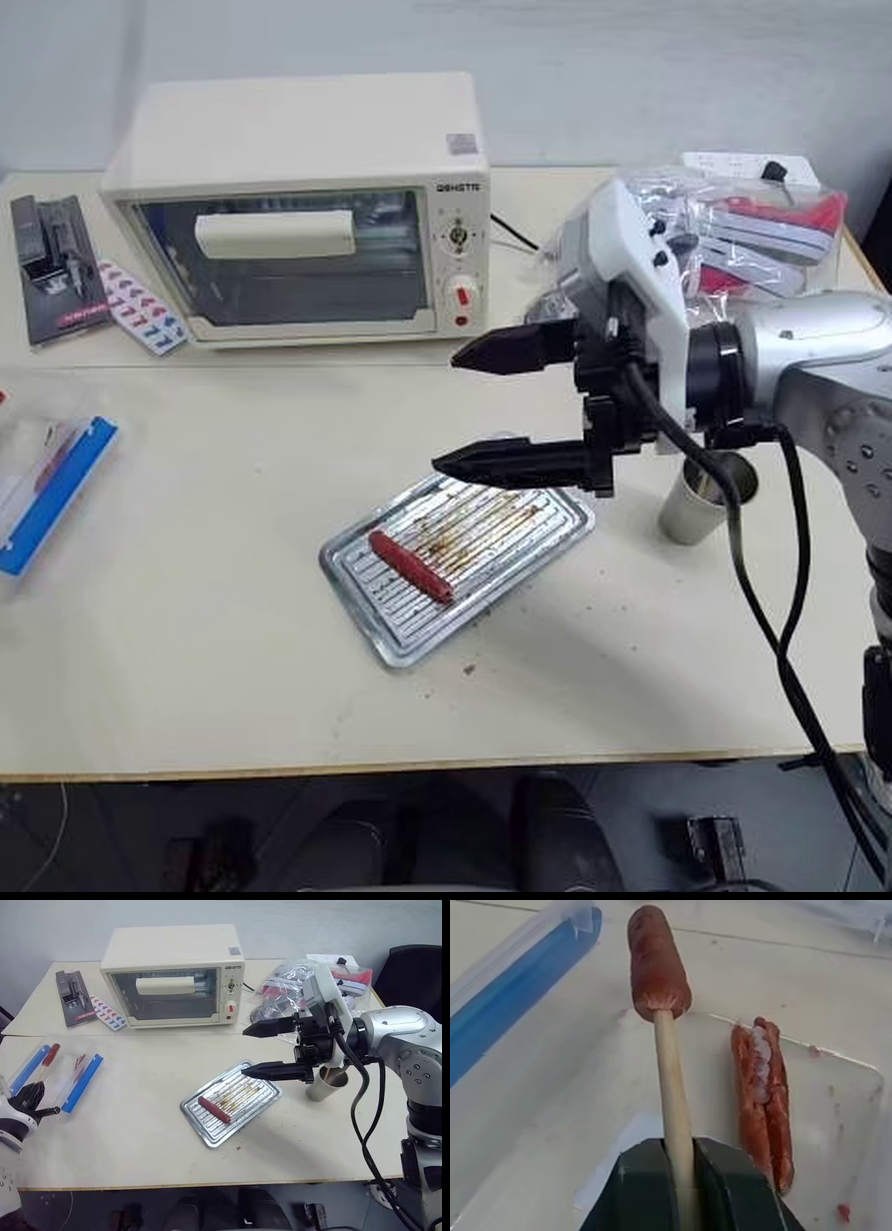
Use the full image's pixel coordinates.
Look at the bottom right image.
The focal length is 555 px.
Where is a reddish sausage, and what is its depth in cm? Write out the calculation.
Location: (658, 962)
Endpoints: (629, 969), (679, 957)
Size in pixels = sqrt((679 - 629)**2 + (969 - 957)**2) = 51 px
Actual size ~ 1.5 cm
Depth = focal length * actual size / size in pixels = 555 * 1.5 / 51 = 16.3 cm
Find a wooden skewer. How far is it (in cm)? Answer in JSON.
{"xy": [675, 1085], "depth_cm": 11.1}
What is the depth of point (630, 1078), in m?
0.216
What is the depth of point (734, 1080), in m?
0.214
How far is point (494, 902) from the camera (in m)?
0.324
